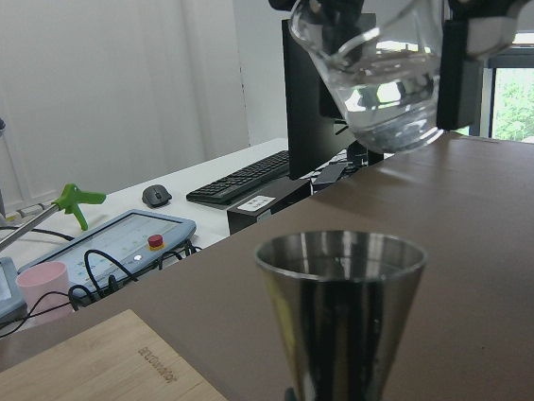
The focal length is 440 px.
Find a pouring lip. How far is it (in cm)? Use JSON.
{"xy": [415, 268], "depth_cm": 12.4}
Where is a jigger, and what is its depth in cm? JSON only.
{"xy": [341, 287], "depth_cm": 11.3}
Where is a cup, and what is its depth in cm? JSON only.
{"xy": [367, 27], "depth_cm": 16.6}
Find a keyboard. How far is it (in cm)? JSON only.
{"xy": [221, 192], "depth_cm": 117.5}
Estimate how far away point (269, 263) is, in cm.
14.4
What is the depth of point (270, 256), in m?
0.147
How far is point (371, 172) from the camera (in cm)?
101.6
